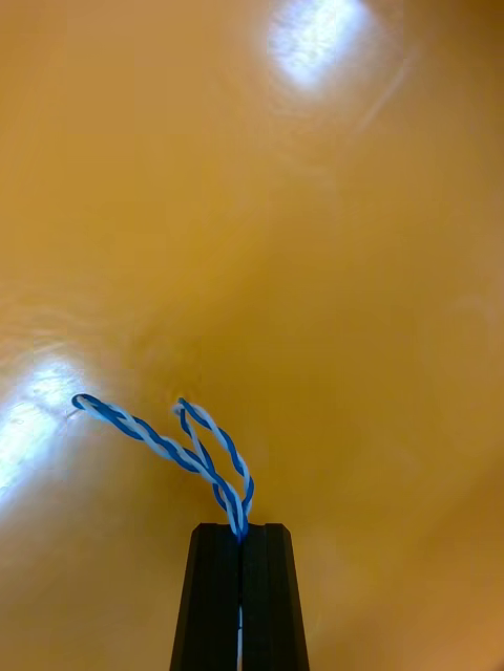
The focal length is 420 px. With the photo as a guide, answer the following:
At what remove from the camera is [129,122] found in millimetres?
92

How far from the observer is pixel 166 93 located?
9.1 cm

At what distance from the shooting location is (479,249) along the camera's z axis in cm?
9.9

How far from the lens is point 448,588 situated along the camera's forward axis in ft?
0.391

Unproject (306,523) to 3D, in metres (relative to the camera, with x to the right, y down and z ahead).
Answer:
(0.017, 0.052, 0.114)

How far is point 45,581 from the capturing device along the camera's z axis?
0.116 m

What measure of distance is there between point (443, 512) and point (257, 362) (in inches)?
2.67

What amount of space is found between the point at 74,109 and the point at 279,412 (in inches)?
3.40

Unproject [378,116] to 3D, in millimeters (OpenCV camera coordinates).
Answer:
(31, -49, 93)

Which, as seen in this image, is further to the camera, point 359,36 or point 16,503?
point 16,503

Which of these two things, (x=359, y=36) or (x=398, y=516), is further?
(x=398, y=516)

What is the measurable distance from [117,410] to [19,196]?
0.056 metres

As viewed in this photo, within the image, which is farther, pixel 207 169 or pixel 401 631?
pixel 401 631

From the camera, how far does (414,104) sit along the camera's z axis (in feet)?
0.303

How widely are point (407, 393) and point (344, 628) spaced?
2.92 inches

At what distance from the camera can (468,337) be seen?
4.08 inches

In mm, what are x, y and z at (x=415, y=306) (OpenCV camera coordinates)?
(42, -7, 102)

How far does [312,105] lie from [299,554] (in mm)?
116

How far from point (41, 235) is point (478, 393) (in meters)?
0.116

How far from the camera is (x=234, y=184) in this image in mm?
95

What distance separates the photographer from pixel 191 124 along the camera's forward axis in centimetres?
9.3
